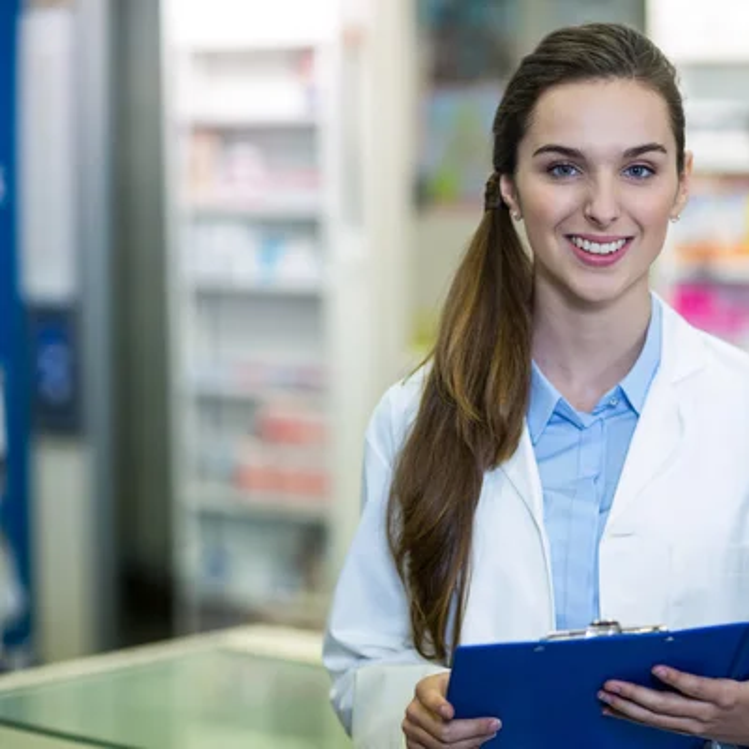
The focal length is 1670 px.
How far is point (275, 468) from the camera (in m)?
6.812
